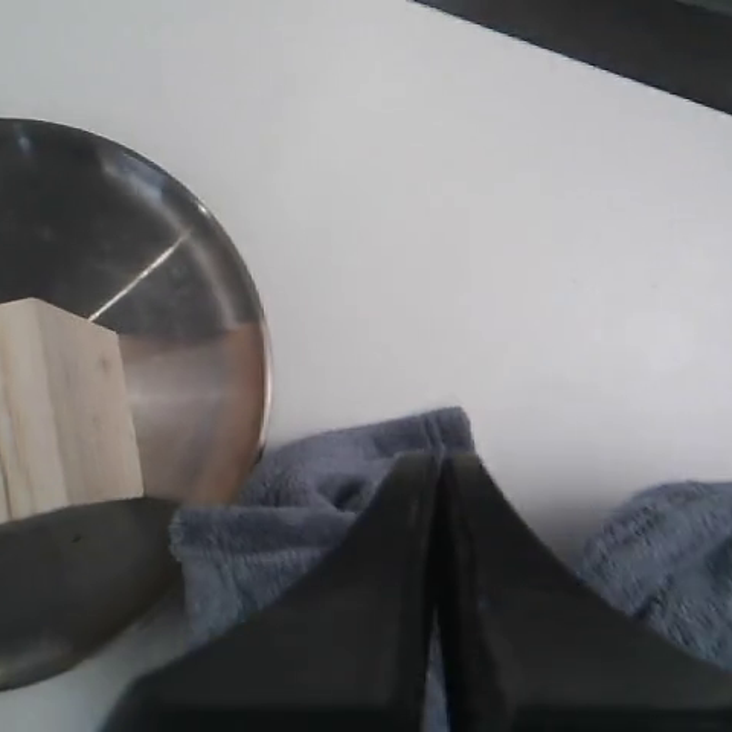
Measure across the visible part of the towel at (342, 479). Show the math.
Actual size ≈ 13.4 cm
Edge pixels: (185, 582), (452, 408)
Size in the image = √((452 - 185)² + (582 - 408)²) = 319 px
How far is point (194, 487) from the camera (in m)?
0.347
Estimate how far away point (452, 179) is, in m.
0.376
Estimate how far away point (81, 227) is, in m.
0.361
